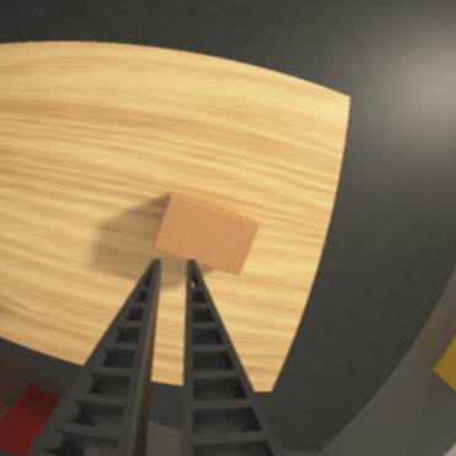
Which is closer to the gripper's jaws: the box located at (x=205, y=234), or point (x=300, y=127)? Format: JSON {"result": "box located at (x=205, y=234)"}
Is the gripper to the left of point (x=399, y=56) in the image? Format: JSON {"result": true}
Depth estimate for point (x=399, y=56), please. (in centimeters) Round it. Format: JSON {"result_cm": 23}
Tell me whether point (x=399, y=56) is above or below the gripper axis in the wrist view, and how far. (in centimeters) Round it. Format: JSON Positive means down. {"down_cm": -14}
